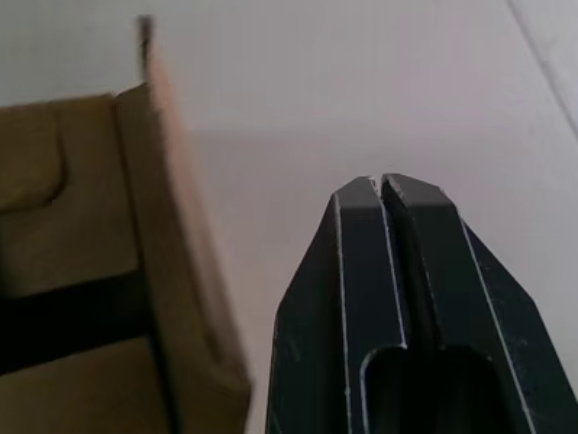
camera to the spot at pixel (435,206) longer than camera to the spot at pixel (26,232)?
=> no
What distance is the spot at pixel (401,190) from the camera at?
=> roughly 0.08 m
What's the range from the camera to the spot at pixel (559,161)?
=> roughly 0.21 m
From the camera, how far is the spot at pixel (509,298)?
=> roughly 0.07 m
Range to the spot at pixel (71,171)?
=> roughly 0.13 m
